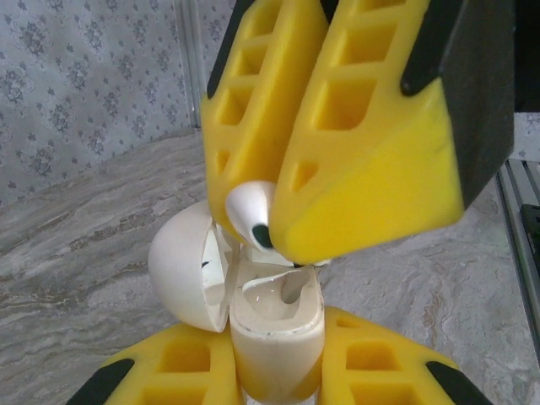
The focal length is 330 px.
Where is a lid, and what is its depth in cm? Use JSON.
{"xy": [194, 256], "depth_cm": 6.3}
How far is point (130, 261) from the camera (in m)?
0.397
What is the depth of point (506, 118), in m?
0.074
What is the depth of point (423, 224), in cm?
6.7
